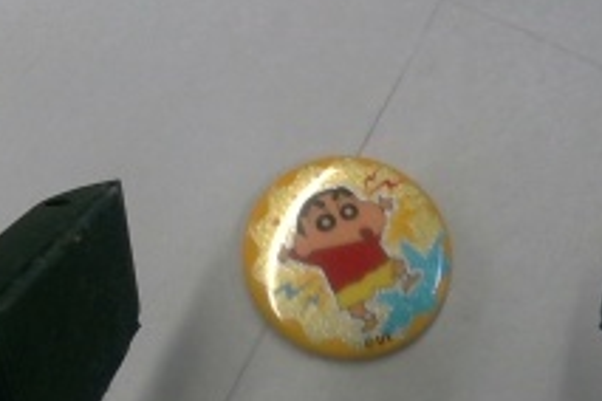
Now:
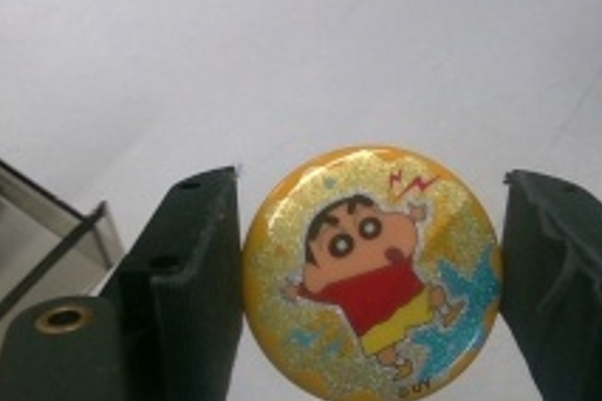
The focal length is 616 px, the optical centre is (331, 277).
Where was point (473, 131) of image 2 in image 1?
[298, 17]
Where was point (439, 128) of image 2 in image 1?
[240, 19]
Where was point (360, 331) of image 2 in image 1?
moved
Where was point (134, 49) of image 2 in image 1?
out of view
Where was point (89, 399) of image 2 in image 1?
on the gripper
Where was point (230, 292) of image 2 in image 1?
on the gripper
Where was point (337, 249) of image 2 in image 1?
moved
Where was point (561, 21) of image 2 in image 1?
out of view
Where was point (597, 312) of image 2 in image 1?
on the gripper
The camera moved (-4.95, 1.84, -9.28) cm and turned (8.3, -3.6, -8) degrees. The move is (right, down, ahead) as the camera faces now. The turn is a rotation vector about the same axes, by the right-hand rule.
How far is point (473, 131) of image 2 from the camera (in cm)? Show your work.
Same point in image 1: (298, 17)
Lens distortion: small
With the camera's turn undone = (298, 17) rotated by (-8.3, 3.6, 8) degrees = (366, 117)
Shift in x = 366 - 473 = -107 px
Pixels from centre = 366 - 331 = 35 px
Depth = (focal length * move right - pixels from centre * move ahead) / shift = (616 * (-4.95) - 35 * (-9.28)) / (-107) = (-3049.2 - (-324.8)) / (-107) = -2724.4 / (-107) = 25.5 cm
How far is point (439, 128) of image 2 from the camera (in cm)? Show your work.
Same point in image 1: (240, 19)
Lens distortion: small
With the camera's turn undone = (240, 19) rotated by (-8.3, 3.6, 8) degrees = (311, 113)
Shift in x = 311 - 439 = -128 px
Pixels from centre = 311 - 331 = -20 px
Depth = (focal length * move right - pixels from centre * move ahead) / shift = (616 * (-4.95) - (-20) * (-9.28)) / (-128) = (-3049.2 - 185.6) / (-128) = -3234.8 / (-128) = 25.3 cm
